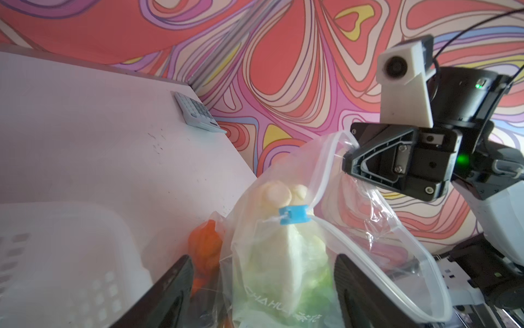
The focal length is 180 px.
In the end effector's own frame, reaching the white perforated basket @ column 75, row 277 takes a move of 192 mm left, 96 mm down and 59 mm forward.
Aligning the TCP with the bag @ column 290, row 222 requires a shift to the right.
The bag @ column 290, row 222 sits 131 mm from the camera.
